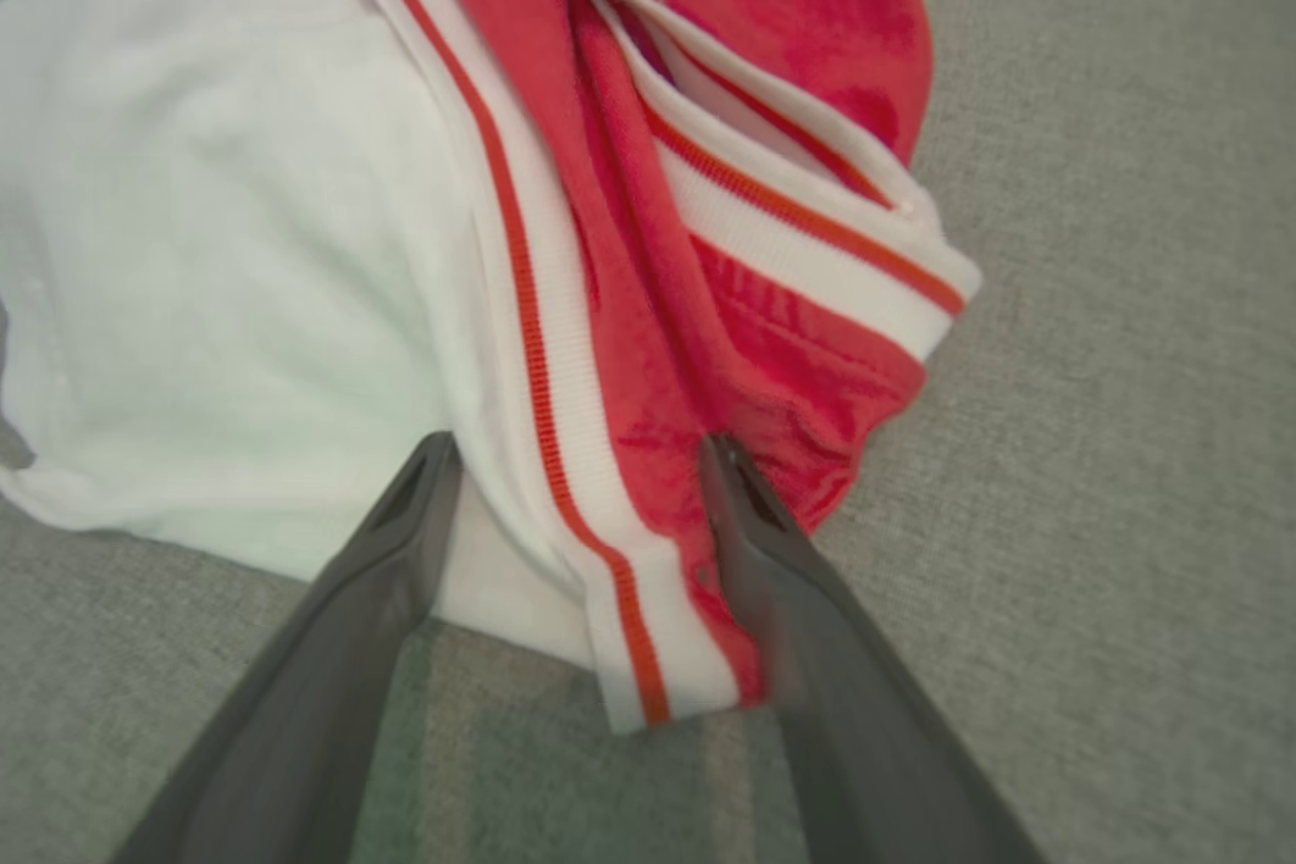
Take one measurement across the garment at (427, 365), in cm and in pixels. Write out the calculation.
True size ≈ 17.1 cm
Endpoints: (5, 365), (919, 365)
Size in pixels = 919 - 5 = 914 px
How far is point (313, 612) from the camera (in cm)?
7.0
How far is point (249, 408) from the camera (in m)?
0.108
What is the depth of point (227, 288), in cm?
10.6
